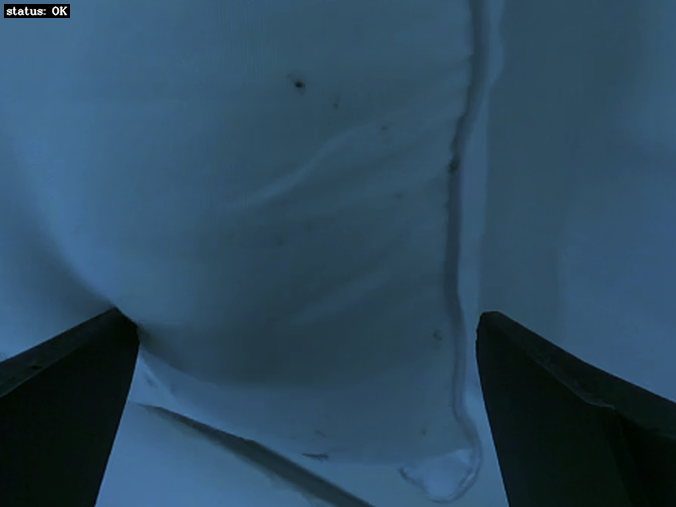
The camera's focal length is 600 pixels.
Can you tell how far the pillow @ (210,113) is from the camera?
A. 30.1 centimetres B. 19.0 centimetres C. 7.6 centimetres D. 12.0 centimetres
D
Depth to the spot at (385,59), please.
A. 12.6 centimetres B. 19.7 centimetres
A
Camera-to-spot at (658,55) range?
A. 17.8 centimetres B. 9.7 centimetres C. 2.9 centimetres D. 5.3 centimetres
A
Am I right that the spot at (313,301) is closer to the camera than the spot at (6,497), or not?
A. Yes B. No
B
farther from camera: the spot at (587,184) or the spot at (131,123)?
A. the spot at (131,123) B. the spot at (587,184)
B
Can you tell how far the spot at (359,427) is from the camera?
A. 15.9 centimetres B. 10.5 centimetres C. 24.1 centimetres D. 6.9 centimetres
A
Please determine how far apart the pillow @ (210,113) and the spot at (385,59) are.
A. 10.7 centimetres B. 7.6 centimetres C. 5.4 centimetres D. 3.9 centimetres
D
